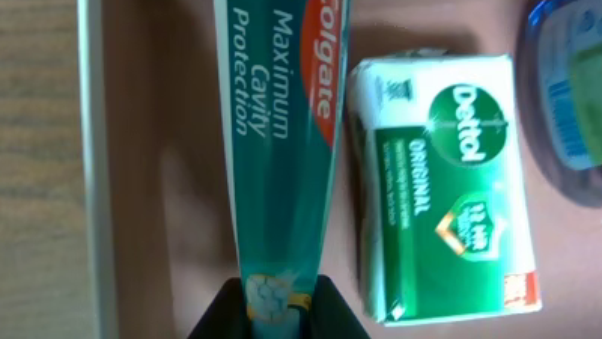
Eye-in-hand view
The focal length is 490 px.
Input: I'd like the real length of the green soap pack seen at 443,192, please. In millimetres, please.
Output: about 85 millimetres
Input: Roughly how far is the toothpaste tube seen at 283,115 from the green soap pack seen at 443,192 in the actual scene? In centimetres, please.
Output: about 10.1 centimetres
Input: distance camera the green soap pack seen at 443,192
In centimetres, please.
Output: about 15.4 centimetres
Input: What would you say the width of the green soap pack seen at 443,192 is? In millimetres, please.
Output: about 53 millimetres
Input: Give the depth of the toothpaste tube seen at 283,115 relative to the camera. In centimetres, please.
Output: about 7.0 centimetres
